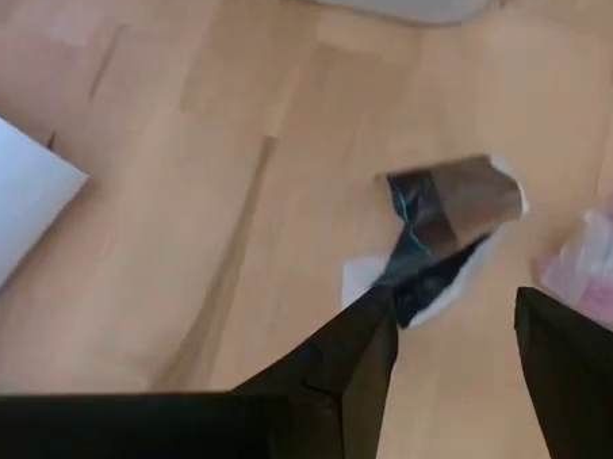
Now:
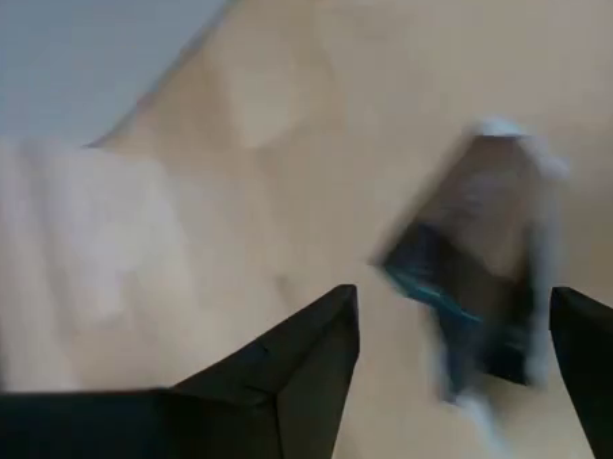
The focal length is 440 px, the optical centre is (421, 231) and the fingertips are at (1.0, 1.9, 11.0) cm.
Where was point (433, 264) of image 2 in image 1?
[420, 204]
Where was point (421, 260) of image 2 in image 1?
[416, 200]
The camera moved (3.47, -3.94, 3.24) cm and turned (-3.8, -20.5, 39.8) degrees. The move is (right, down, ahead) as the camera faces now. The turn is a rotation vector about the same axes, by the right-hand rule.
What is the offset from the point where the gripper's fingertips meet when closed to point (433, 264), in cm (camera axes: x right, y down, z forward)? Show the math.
Same point in image 1: (420, 204)
Lens distortion: small
Without the rotation = (420, 204) rotated by (3.8, 20.5, -39.8) degrees = (542, 127)
Disparity in y = 127 − 264 = -137 px
Pixels from centre = 127 − 231 = -104 px
Depth = (focal length × move down − pixels from centre × move ahead) ÷ disparity = (440 × (-3.94) − (-104) × 3.24) ÷ (-137) = (-1733.6 − (-336.96)) ÷ (-137) = -1396.64 ÷ (-137) = 10.2 cm
Right of the camera = (x − centre x) × depth ÷ focal length = (433 − 421) × 10.2 ÷ 440 = 0.3 cm
Down from the camera = (y − centre y) × depth ÷ focal length = (264 − 231) × 10.2 ÷ 440 = 0.8 cm
Offset = (right, down, depth) − fingertips = (0.3, 0.8, 10.2) − (1.0, 1.9, 11.0) = (-0.7, -1.1, -0.8) cm
Between the fingers? maybe
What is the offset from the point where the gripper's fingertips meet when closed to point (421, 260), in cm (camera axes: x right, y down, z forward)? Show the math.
Same point in image 1: (416, 200)
Lens distortion: small
Without the rotation = (416, 200) rotated by (3.8, 20.5, -39.8) degrees = (536, 126)
Disparity in y = 126 − 260 = -134 px
Pixels from centre = 126 − 231 = -105 px
Depth = (focal length × move down − pixels from centre × move ahead) ÷ disparity = (440 × (-3.94) − (-105) × 3.24) ÷ (-134) = (-1733.6 − (-340.2)) ÷ (-134) = -1393.4 ÷ (-134) = 10.4 cm
Right of the camera = (x − centre x) × depth ÷ focal length = (421 − 421) × 10.4 ÷ 440 = 0.0 cm
Down from the camera = (y − centre y) × depth ÷ focal length = (260 − 231) × 10.4 ÷ 440 = 0.7 cm
Offset = (right, down, depth) − fingertips = (0.0, 0.7, 10.4) − (1.0, 1.9, 11.0) = (-1.0, -1.2, -0.6) cm
Between the fingers? maybe
